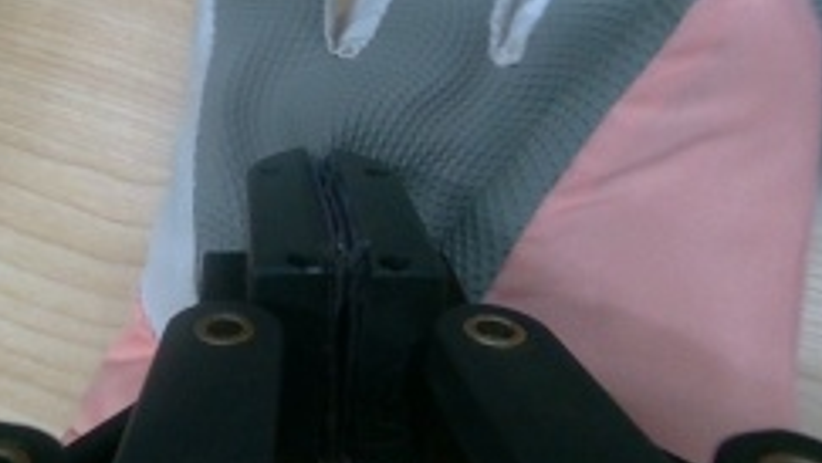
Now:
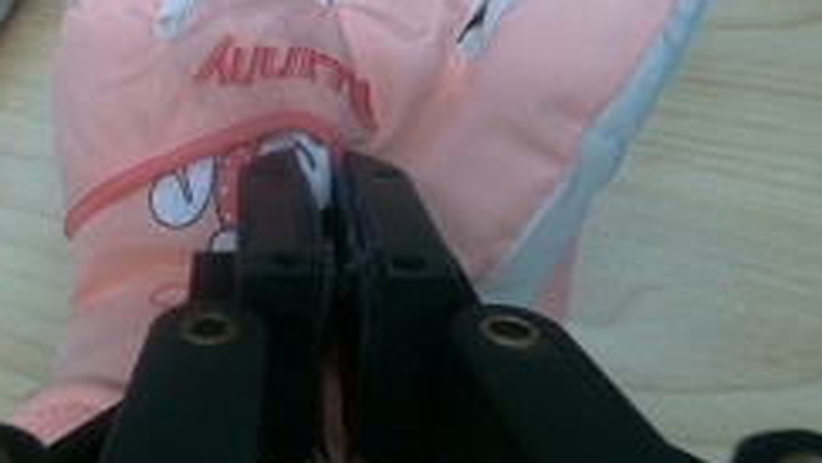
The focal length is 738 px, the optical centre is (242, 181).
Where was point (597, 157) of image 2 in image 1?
moved
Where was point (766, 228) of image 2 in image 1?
out of view
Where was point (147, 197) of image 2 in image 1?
out of view
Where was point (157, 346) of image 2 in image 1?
on the gripper
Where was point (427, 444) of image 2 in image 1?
on the gripper
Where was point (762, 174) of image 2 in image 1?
out of view
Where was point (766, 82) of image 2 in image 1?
out of view
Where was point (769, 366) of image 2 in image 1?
out of view
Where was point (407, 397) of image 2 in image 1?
on the gripper
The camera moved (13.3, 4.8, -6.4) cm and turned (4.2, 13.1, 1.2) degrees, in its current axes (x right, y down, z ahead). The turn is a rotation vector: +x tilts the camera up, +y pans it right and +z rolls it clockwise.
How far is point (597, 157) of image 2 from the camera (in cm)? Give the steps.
In image 1: it moved, so can't triangulate
Depth: about 11.7 cm
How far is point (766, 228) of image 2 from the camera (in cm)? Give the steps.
In image 1: out of view, so can't triangulate
Depth: about 18.4 cm
